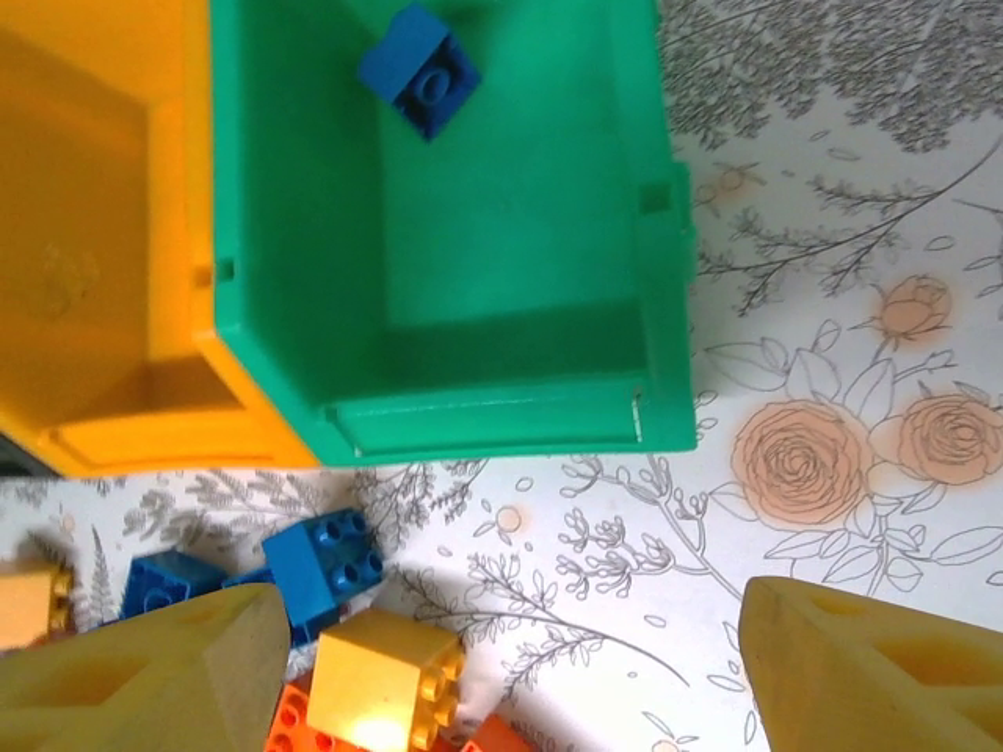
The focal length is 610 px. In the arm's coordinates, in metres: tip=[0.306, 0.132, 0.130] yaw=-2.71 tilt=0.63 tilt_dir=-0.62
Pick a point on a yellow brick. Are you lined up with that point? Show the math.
Yellow brick: pixel (384, 693)
Going straight down, the gripper lands at: (629, 513)
Gap right in the image: about -0.075 m
Gap up in the image: about -0.055 m
Image right, in the arm's axes = (cos(yaw), sin(yaw)) = (cos(-2.71), sin(-2.71)) = (-0.908, -0.418)
Image up, in the arm's axes = (-sin(yaw), cos(yaw)) = (0.418, -0.908)
Move = gap right * image right + gap up * image up = -0.075 * (-0.908, -0.418) + (-0.055) * (0.418, -0.908) = (0.045, 0.081) m
Goal = tip + move = (0.306, 0.132) + (0.045, 0.081) = (0.351, 0.213) m
Length of the move = sqrt(0.045^2 + 0.081^2) = 0.093 m
Lined up (within 0.02 m)? 0.093 >= 0.02, so no
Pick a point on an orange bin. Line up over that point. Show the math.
Orange bin: pixel (119, 379)
Going straight down, the gripper lands at: (629, 513)
Gap right in the image: about -0.207 m
Gap up in the image: about 0.052 m
Image right, in the arm's axes = (cos(yaw), sin(yaw)) = (cos(-2.71), sin(-2.71)) = (-0.908, -0.418)
Image up, in the arm's axes = (-sin(yaw), cos(yaw)) = (0.418, -0.908)
Move = gap right * image right + gap up * image up = -0.207 * (-0.908, -0.418) + 0.052 * (0.418, -0.908) = (0.210, 0.039) m
Goal = tip + move = (0.306, 0.132) + (0.210, 0.039) = (0.516, 0.171) m
Length of the move = sqrt(0.210^2 + 0.039^2) = 0.214 m
Lined up to begin with (within 0.02 m)? 0.214 >= 0.02, so no
